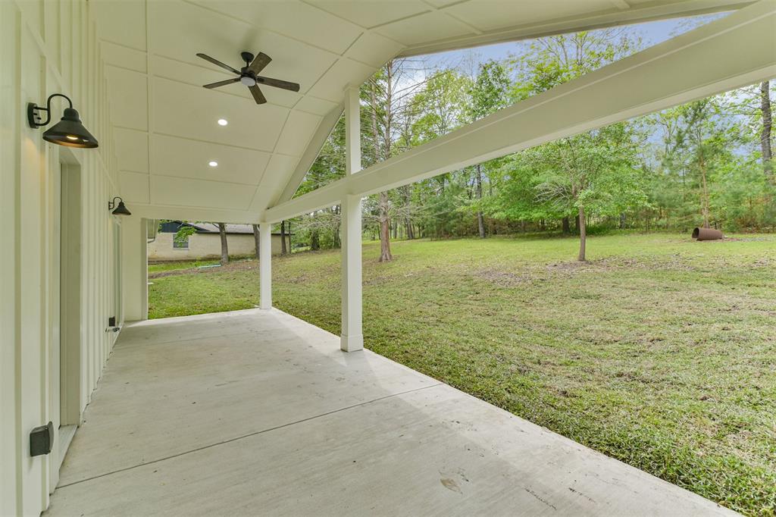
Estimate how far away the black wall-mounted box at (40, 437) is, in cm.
167.8
